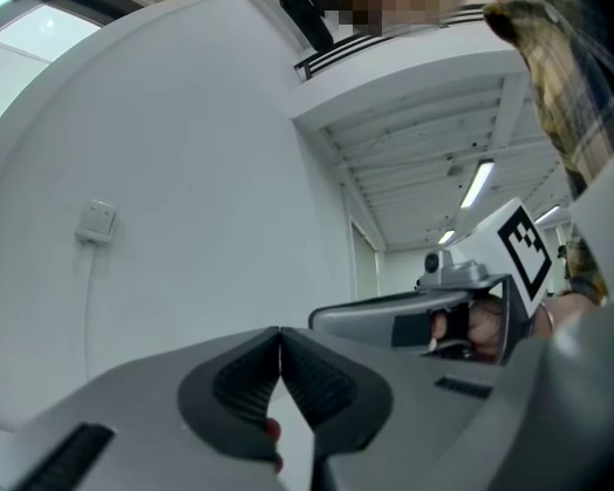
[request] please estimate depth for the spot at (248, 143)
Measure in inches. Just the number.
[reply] 30.4
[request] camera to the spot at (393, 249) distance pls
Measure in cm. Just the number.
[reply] 579.1
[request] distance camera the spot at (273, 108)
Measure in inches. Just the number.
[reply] 41.4
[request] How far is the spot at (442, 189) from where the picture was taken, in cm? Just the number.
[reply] 266.5
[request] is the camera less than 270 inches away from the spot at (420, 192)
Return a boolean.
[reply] true
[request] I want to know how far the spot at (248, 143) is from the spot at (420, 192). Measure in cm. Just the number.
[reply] 306.8
